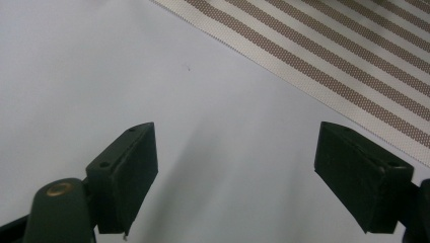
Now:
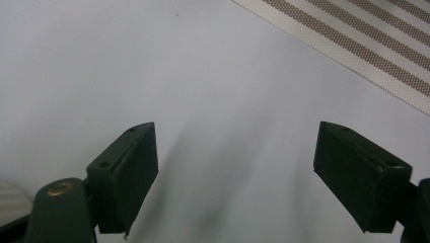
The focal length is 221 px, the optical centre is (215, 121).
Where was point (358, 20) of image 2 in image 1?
[344, 61]
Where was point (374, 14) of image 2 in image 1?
[360, 55]
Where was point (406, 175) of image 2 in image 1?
on the gripper
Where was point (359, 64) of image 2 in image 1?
[344, 105]
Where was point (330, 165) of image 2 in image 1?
on the gripper
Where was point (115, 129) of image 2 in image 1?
hidden
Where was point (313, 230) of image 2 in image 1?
out of view
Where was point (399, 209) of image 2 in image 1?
on the gripper
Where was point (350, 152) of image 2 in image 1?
on the gripper
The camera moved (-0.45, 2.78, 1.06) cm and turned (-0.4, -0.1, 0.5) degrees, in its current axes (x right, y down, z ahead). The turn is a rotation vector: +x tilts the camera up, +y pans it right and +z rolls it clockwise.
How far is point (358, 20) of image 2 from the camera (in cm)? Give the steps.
Match in image 1: (344, 61)
Lens distortion: small
Without the rotation = (344, 61) rotated by (0.4, 0.1, -0.5) degrees = (344, 58)
Disparity in y = 58 - 20 = 38 px
Pixels from centre = 58 - 121 = -63 px
Depth = (focal length * move down - pixels from centre * move ahead) / disparity = (221 * 2.78 - (-63) * 1.06) / 38 = (614.38 - (-66.78)) / 38 = 681.16 / 38 = 17.9 cm
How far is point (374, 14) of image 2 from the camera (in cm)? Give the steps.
Match in image 1: (360, 55)
Lens distortion: small
Without the rotation = (360, 55) rotated by (0.4, 0.1, -0.5) degrees = (360, 52)
Disparity in y = 52 - 14 = 38 px
Pixels from centre = 52 - 121 = -69 px
Depth = (focal length * move down - pixels from centre * move ahead) / disparity = (221 * 2.78 - (-69) * 1.06) / 38 = (614.38 - (-73.14)) / 38 = 687.52 / 38 = 18.1 cm
